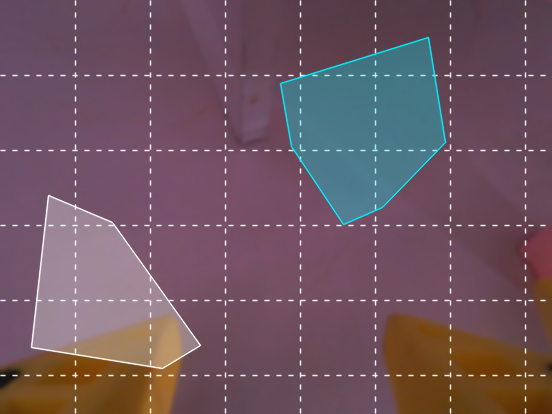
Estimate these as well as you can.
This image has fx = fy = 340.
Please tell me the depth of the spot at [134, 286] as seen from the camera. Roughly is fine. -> 0.13 meters.
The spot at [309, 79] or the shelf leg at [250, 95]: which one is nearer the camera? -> The shelf leg at [250, 95].
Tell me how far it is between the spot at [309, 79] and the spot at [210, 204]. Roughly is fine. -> 0.08 meters.
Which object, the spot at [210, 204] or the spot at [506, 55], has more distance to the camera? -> The spot at [506, 55].
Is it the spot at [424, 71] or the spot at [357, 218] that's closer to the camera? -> The spot at [357, 218].
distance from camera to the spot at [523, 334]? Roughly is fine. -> 0.14 meters.
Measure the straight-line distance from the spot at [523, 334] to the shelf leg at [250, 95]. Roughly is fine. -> 0.15 meters.
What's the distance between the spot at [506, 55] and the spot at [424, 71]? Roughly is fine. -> 0.05 meters.
